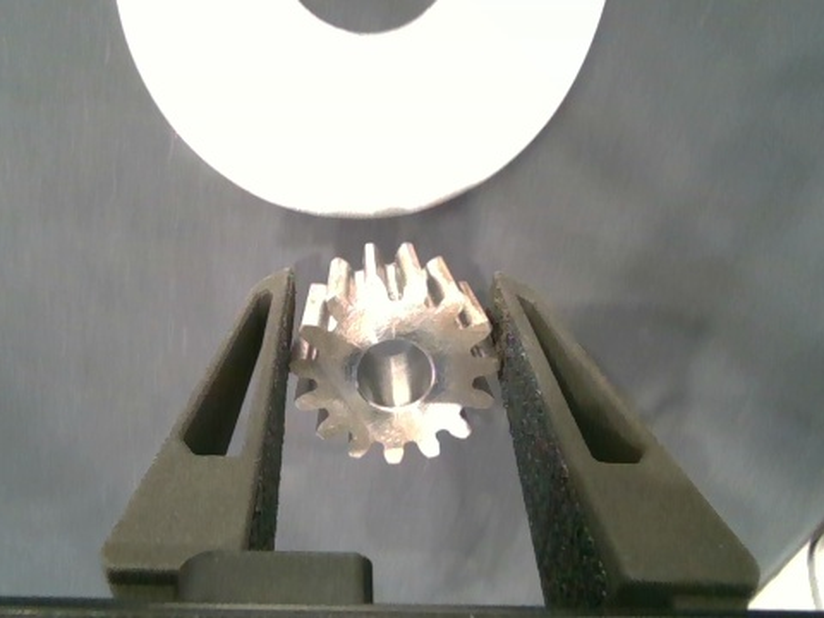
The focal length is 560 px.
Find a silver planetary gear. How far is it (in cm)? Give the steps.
Location: (392, 378)
Opposite edges: (299, 335), (494, 370)
Size in the image = √((494 - 299)² + (370 - 335)²) = 198 px
Physical size ≈ 4.0 cm
Depth = focal length · physical size / size in the image = 560 · 4.0 / 198 = 11.3 cm
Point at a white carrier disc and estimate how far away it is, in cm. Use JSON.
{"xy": [361, 119], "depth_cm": 16.1}
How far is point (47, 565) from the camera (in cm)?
19.7
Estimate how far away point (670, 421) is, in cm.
19.1
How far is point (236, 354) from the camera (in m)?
0.10
